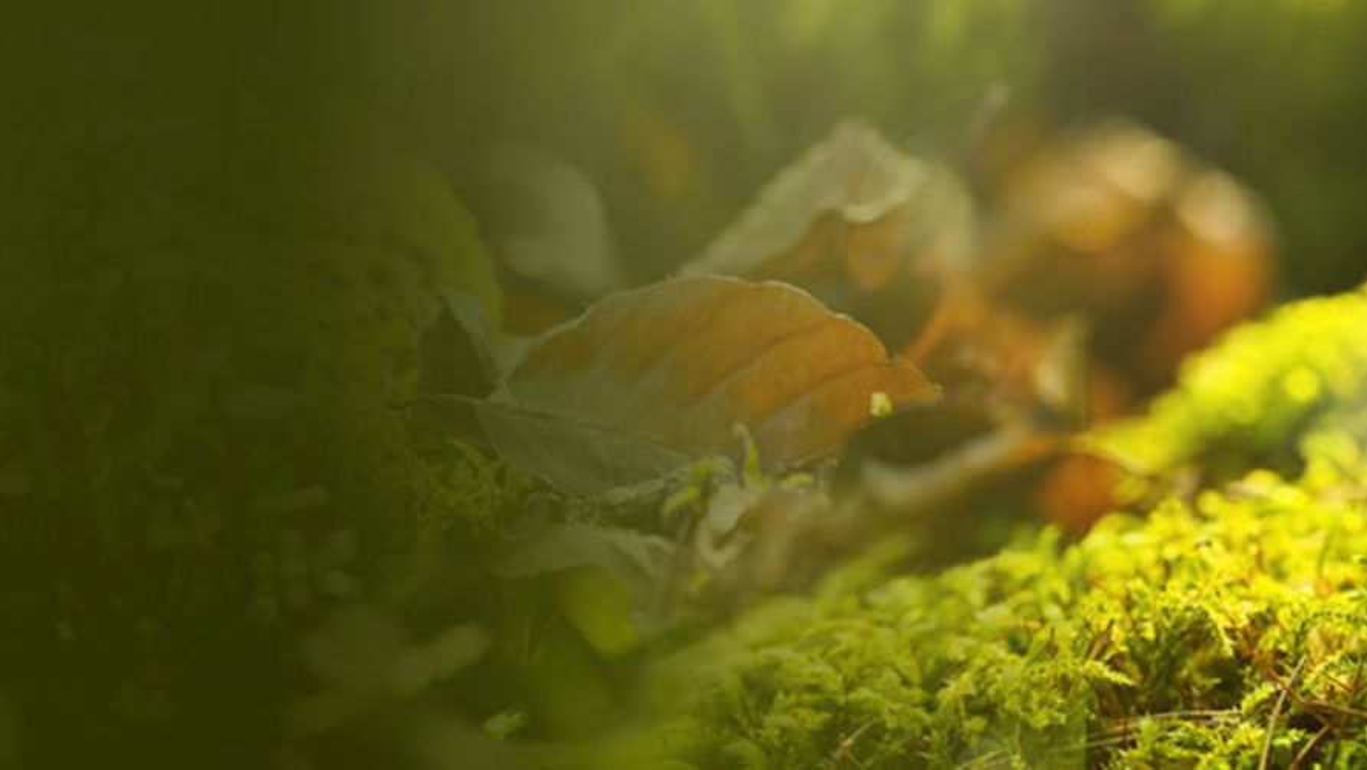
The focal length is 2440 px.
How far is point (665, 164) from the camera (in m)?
0.318
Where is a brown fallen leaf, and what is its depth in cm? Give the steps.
Position in the image: (713, 370)
Opposite edges: (516, 364), (932, 385)
Span in pixels = √((932 - 516)² + (385 - 364)²) = 417 px
Physical span ≈ 5.5 cm
Depth = focal length · physical span / span in pixels = 2440 · 5.5 / 417 = 32.2 cm
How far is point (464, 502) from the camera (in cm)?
29.3
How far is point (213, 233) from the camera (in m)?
0.274
